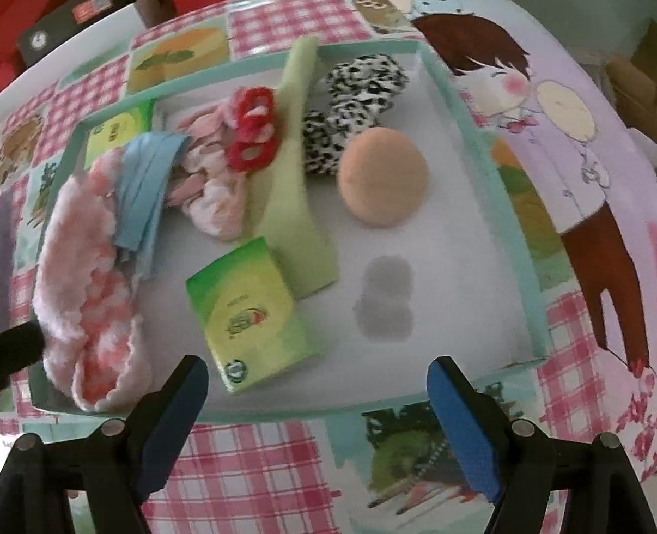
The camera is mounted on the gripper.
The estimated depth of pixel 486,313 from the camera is 160 mm.
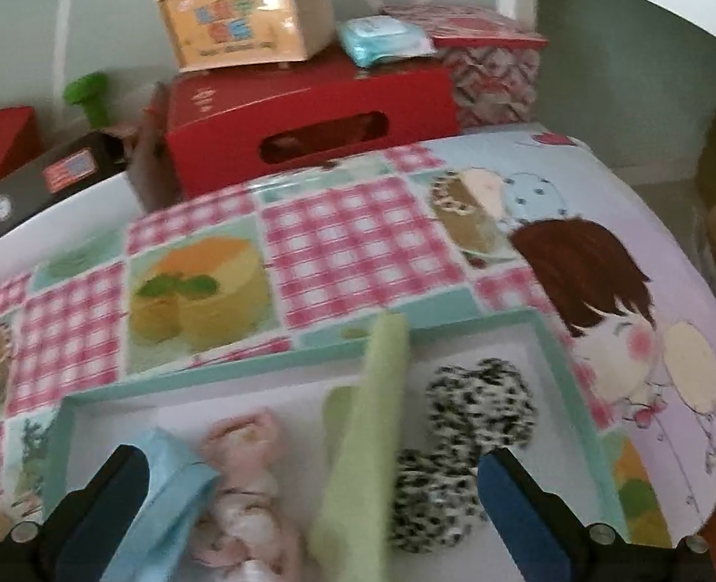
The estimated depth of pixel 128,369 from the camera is 227 mm.
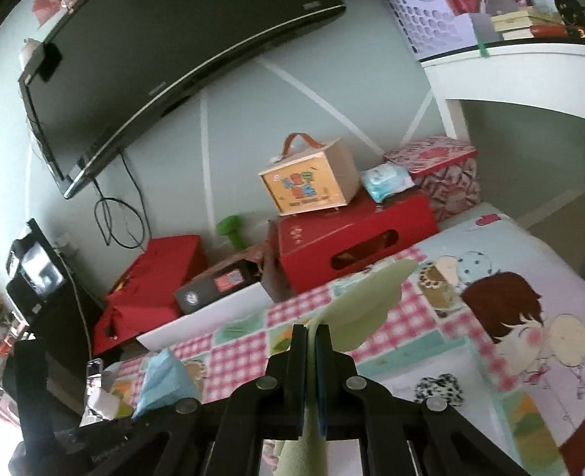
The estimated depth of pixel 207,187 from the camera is 714 mm.
